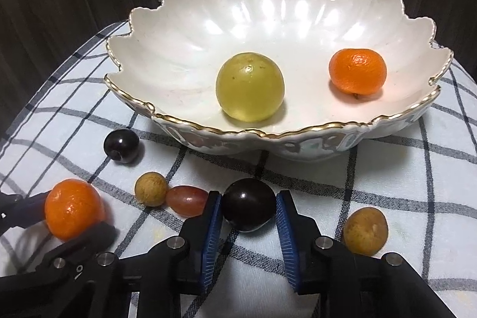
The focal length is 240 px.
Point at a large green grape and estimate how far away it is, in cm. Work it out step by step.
Pixel: (248, 82)
Edges: (250, 52), (250, 122)
Size in pixels = 122 - 52 = 70 px
Real size: about 4.6 cm
Depth = focal length * real size / size in pixels = 240 * 4.6 / 70 = 15.8 cm
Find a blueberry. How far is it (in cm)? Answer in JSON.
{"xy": [120, 143], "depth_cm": 15.3}
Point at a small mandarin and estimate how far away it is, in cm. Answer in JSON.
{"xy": [356, 70], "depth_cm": 15.7}
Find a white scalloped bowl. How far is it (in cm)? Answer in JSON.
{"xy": [298, 18], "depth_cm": 26.5}
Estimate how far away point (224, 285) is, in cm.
10.8
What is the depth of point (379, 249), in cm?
9.8
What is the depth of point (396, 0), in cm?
18.8
